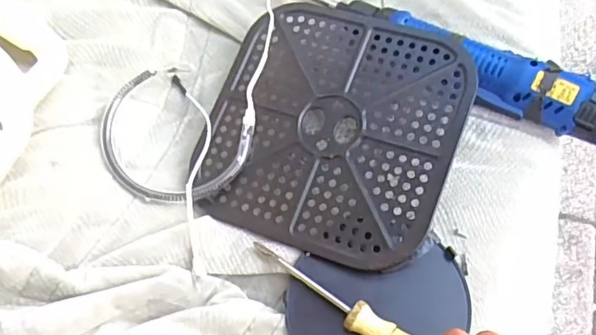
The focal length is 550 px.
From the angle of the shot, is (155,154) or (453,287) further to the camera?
(155,154)

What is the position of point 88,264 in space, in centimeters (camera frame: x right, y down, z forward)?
(-16.2, 7.6, 43.4)

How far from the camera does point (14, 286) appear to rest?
410 millimetres

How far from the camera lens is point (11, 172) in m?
0.447

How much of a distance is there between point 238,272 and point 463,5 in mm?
329

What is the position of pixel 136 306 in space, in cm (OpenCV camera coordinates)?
(-12.3, 10.6, 42.3)

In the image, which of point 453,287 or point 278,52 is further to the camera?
point 278,52

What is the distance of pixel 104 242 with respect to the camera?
17.65 inches

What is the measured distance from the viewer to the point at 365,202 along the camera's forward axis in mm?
452

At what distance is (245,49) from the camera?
0.522 metres

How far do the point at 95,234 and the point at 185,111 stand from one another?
145 mm

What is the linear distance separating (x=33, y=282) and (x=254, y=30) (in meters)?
0.288

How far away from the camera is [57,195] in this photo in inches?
17.91

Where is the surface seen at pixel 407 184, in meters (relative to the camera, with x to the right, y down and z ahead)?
(0.090, 0.014, 0.447)

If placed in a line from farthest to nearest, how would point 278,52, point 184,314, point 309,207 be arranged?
point 278,52 > point 309,207 > point 184,314

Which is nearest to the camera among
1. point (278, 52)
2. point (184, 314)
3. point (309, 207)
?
point (184, 314)

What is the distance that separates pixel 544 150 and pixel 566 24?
0.588 m

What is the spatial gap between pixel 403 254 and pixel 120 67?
1.031ft

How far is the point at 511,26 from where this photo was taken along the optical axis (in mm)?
516

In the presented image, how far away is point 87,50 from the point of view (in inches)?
20.37

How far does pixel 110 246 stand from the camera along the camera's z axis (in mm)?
448

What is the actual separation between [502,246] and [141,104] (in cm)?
34.8
